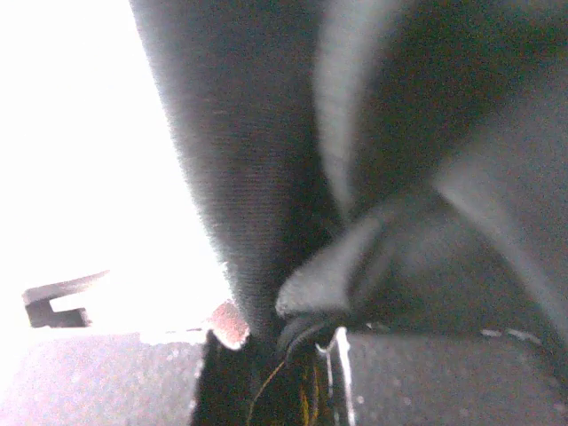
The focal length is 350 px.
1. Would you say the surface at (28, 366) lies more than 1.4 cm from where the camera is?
Yes
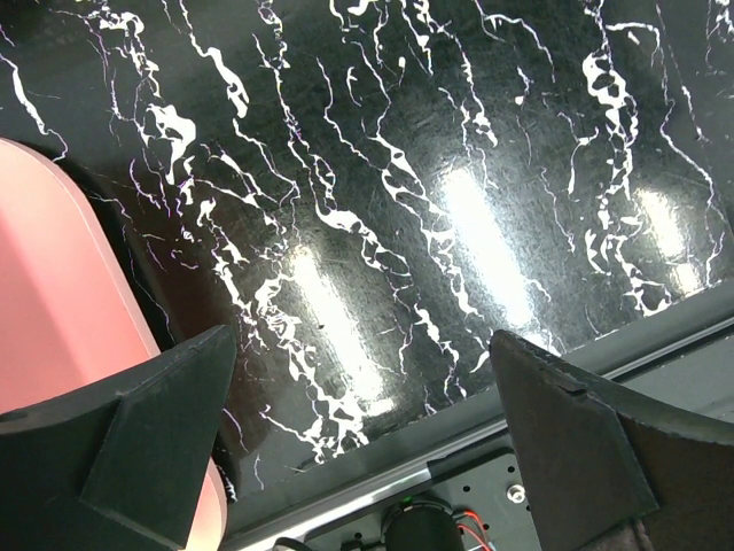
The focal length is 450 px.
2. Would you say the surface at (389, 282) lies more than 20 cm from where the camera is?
Yes
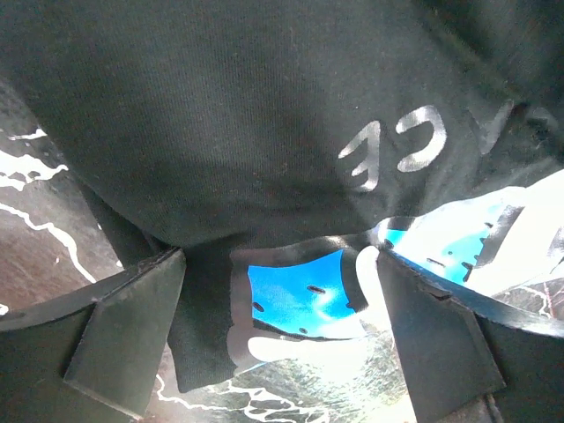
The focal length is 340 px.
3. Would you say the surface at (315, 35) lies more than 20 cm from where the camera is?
No
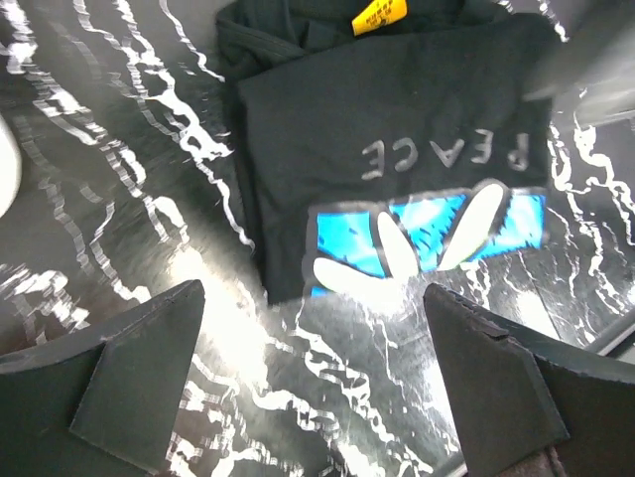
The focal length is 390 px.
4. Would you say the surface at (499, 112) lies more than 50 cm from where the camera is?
No
